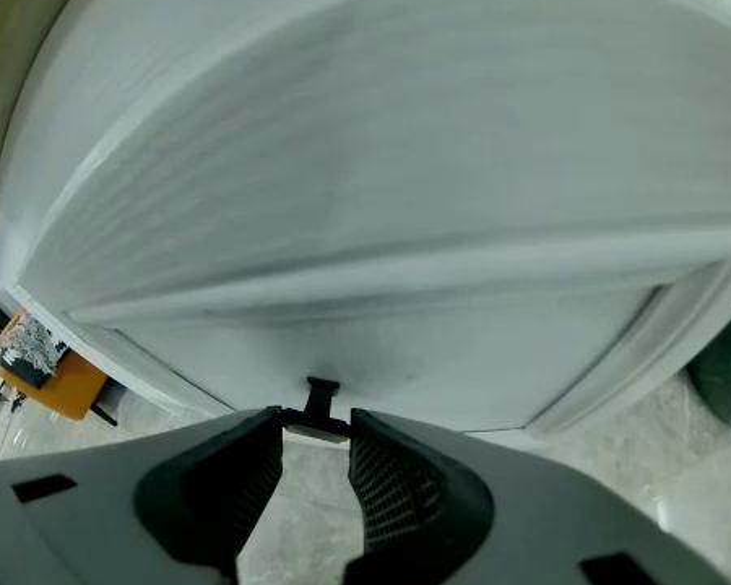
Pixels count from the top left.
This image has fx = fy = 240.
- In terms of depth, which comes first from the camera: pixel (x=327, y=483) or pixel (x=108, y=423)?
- Pixel (x=327, y=483).
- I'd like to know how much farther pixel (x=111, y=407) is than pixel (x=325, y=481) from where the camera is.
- Roughly 20.2 centimeters.
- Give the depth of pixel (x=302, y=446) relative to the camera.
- Roughly 56.2 centimeters.
